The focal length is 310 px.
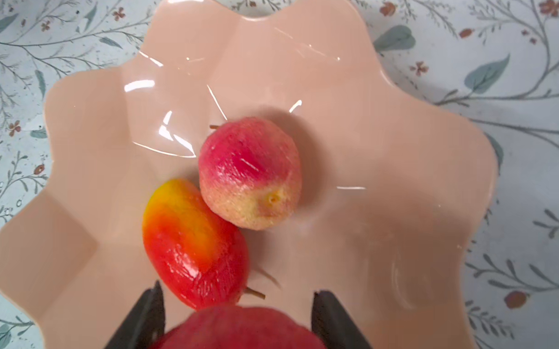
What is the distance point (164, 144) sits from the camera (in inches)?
8.70

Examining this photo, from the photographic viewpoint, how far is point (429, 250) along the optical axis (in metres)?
0.161

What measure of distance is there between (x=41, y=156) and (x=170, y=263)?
7.12 inches

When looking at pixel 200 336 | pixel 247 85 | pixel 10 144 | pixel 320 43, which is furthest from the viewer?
pixel 10 144

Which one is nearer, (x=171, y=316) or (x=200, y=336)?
(x=200, y=336)

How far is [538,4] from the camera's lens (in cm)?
21.6

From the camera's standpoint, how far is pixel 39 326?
167mm

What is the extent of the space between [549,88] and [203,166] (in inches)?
8.51

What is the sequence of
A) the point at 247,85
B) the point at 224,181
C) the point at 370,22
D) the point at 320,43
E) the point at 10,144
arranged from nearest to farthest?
the point at 224,181 → the point at 320,43 → the point at 247,85 → the point at 370,22 → the point at 10,144

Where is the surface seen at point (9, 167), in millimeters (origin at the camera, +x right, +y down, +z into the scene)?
(-246, -5, 250)

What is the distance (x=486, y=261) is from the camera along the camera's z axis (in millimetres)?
197

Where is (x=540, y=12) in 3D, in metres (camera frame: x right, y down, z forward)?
(0.170, -0.101, 0.215)

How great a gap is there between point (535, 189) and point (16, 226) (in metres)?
0.303

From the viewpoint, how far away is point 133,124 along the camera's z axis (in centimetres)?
21.0

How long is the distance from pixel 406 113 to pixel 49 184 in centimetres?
21.6

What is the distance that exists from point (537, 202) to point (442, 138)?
0.086m

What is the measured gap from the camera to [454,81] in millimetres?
215

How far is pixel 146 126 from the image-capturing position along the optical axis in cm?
21.5

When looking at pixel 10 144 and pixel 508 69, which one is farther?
pixel 10 144

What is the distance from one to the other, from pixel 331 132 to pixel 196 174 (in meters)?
0.100

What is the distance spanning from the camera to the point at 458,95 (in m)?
0.214

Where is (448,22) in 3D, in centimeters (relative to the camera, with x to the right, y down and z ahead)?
(11.6, -10.0, 22.2)

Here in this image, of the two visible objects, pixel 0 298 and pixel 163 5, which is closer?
pixel 163 5
